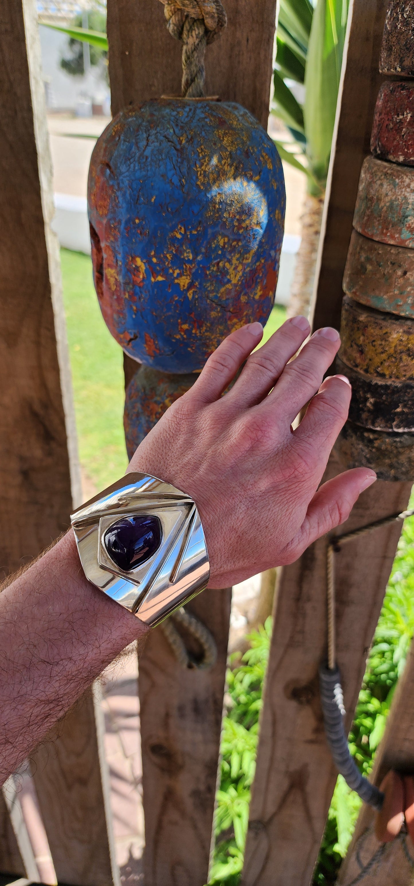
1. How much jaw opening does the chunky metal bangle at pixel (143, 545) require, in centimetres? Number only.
5.8
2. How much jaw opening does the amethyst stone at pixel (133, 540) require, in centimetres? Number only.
2.2
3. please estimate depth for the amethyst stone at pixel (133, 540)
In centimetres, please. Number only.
32.7
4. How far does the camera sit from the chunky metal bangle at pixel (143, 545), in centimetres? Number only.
32.7
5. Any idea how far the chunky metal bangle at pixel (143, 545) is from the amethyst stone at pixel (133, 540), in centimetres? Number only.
0.5
